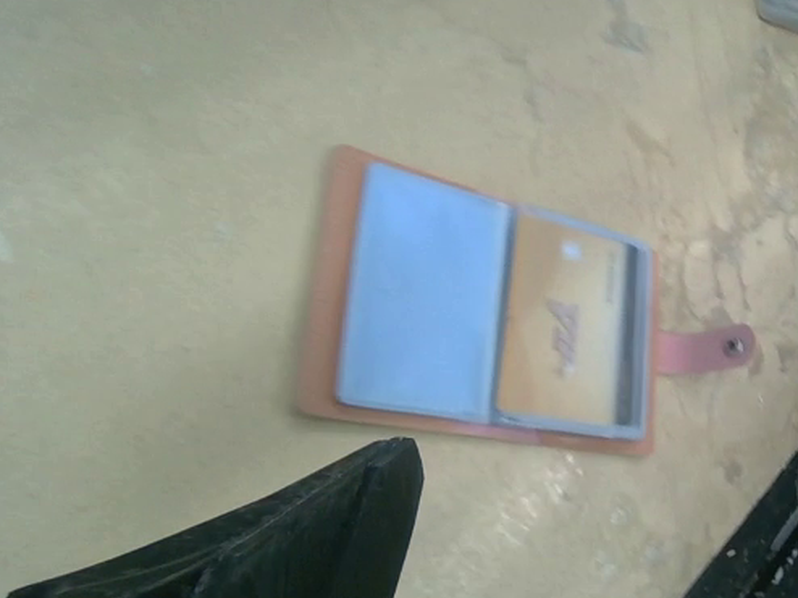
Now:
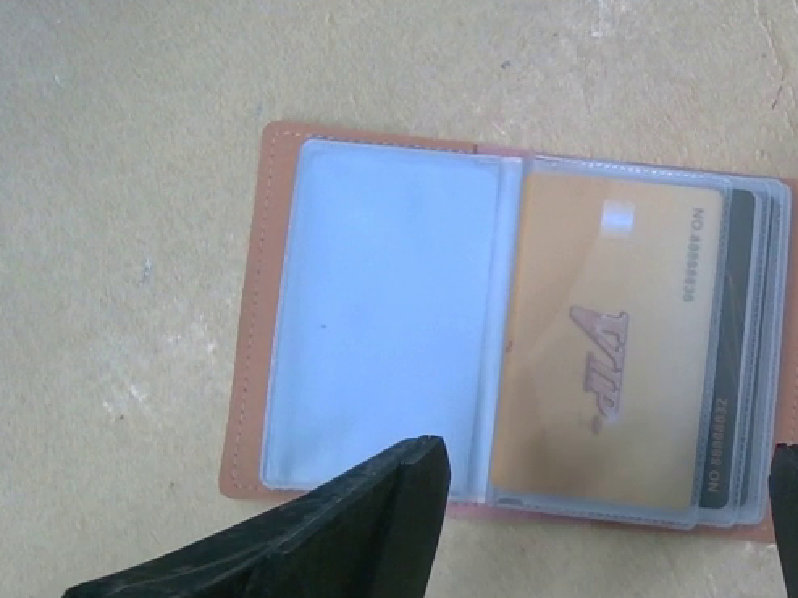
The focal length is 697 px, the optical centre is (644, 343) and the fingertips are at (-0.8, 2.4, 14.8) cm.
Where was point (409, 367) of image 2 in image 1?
[443, 326]
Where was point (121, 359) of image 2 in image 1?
[190, 300]
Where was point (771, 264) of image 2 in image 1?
[645, 289]
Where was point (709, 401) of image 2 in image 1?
[621, 362]
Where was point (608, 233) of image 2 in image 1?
[565, 257]
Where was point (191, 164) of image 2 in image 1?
[264, 159]
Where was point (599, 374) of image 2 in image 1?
[562, 340]
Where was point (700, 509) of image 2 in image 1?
[616, 426]
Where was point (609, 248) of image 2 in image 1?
[566, 266]
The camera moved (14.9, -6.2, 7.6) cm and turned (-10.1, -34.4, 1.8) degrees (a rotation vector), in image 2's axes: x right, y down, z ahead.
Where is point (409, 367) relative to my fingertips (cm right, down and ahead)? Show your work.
Same point in image 1: (443, 326)
Lens distortion: small
With the camera's turn undone = (443, 326) rotated by (10.1, 34.4, -1.8) degrees = (874, 196)
Shift in x = 874 - 409 = 465 px
Pixels from centre = 874 - 644 = 230 px
Depth = (focal length * move right - pixels from centre * move ahead) / shift = (697 * 14.9 - 230 * 7.6) / 465 = (10385.3 - 1748) / 465 = 8637.3 / 465 = 18.6 cm
Right of the camera = (x - centre x) * depth / focal length = (409 - 644) * 18.6 / 697 = -6.3 cm
Down from the camera = (y - centre y) * depth / focal length = (367 - 343) * 18.6 / 697 = 0.6 cm
Offset = (right, down, depth) - fingertips = (-6.3, 0.6, 18.6) - (-0.8, 2.4, 14.8) = (-5.5, -1.8, 3.8) cm
If I closed now, would that point be between the fingertips? no
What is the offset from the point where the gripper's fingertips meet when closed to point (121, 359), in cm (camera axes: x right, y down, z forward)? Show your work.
Same point in image 1: (190, 300)
Lens distortion: small
With the camera's turn undone = (190, 300) rotated by (10.1, 34.4, -1.8) degrees = (654, 194)
Shift in x = 654 - 121 = 533 px
Pixels from centre = 654 - 644 = 10 px
Depth = (focal length * move right - pixels from centre * move ahead) / shift = (697 * 14.9 - 10 * 7.6) / 533 = (10385.3 - 76) / 533 = 10309.3 / 533 = 19.3 cm
Right of the camera ~ -14.7 cm
Down from the camera ~ 0.4 cm
Offset = (right, down, depth) - fingertips = (-14.7, 0.4, 19.3) - (-0.8, 2.4, 14.8) = (-13.9, -2.0, 4.5) cm
If I closed now, would that point be between the fingertips? no
